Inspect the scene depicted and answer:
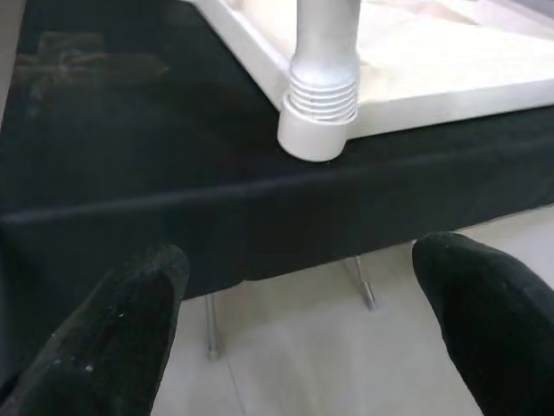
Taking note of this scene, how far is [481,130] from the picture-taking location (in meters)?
0.323

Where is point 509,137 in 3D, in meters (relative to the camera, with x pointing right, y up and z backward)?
(0.206, 0.062, -0.321)

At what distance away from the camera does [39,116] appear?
0.871ft

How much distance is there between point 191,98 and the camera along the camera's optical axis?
307 mm

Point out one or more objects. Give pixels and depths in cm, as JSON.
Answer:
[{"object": "round corner socket", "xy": [312, 139], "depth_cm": 25.3}]

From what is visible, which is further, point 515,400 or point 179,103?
point 179,103

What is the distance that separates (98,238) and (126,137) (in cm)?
8.0

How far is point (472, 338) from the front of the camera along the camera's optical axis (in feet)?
0.239

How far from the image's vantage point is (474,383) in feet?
0.241

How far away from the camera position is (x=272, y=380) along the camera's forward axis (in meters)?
0.832

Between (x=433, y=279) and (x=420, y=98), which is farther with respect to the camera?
(x=420, y=98)

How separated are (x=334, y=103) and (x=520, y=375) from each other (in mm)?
206

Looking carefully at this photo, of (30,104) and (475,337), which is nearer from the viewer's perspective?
(475,337)

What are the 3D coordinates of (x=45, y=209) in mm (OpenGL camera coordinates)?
(-131, -1, -202)

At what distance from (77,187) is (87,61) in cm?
17.9

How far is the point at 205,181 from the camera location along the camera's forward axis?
0.768ft

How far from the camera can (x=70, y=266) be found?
218mm

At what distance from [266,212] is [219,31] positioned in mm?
265
